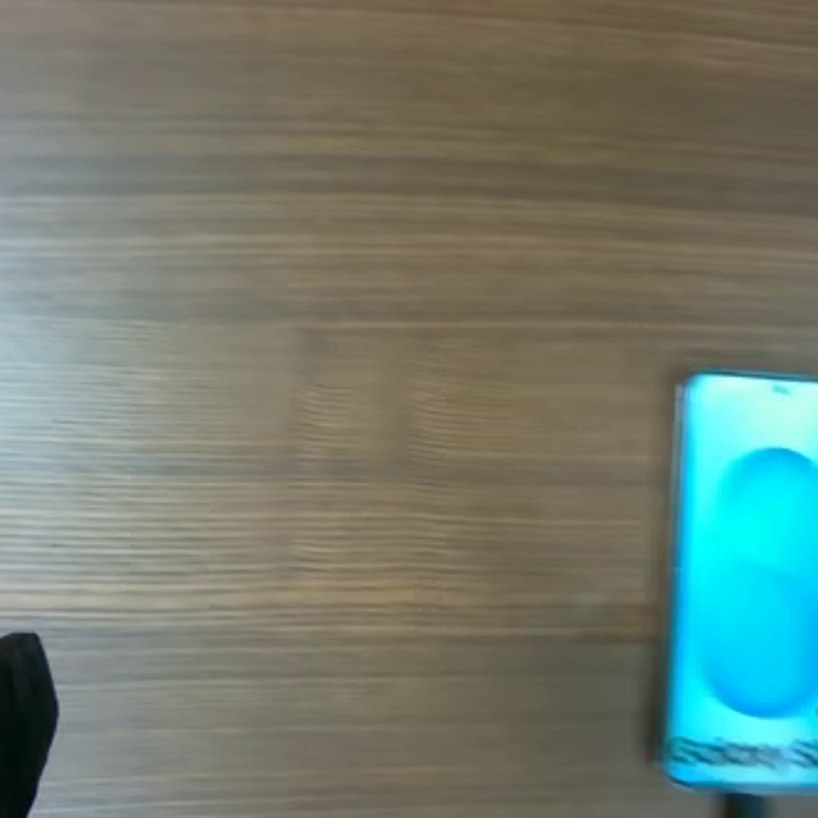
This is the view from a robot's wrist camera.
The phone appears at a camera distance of two hundred eighty-two millimetres.
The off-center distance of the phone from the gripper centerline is one hundred seventeen millimetres to the right.
